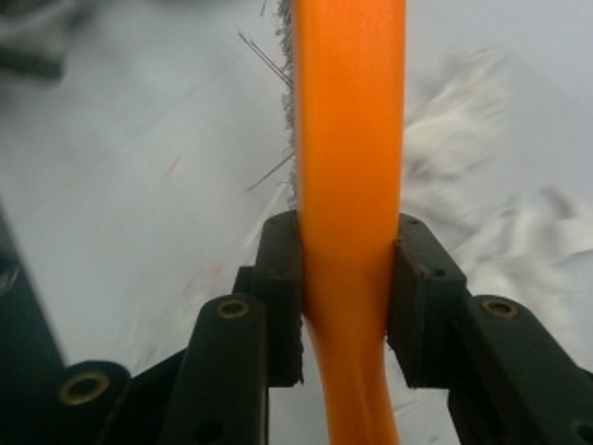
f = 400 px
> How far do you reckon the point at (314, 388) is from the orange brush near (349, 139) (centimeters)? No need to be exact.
approximately 16 cm
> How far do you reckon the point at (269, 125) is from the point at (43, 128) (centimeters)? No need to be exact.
approximately 17 cm
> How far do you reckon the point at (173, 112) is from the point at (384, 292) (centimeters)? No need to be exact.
approximately 23 cm
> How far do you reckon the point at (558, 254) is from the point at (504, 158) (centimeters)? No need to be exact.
approximately 6 cm
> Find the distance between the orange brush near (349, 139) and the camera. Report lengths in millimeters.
approximately 84 mm
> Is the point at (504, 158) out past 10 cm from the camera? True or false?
true
